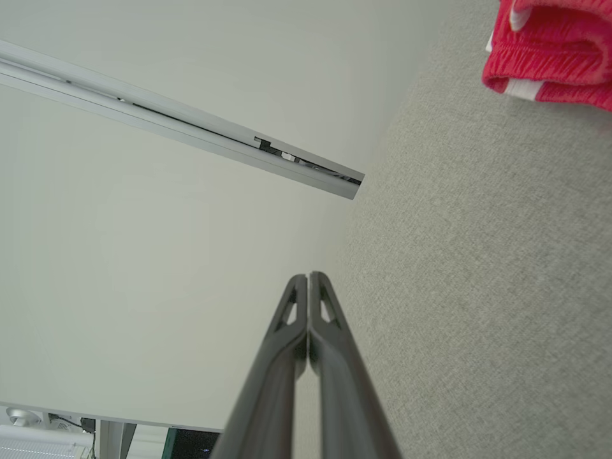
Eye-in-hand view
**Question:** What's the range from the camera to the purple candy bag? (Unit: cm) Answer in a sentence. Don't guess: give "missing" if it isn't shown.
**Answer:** missing

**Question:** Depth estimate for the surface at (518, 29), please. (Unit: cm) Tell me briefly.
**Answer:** 15.8 centimeters from the camera.

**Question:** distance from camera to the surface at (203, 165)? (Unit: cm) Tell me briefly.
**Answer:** Maybe 68.0 centimeters.

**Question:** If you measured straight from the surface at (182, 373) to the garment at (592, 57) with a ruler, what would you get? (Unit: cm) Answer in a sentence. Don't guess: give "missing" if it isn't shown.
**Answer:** I get 104.6 centimeters.

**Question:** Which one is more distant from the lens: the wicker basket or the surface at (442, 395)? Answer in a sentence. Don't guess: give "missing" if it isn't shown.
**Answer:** missing

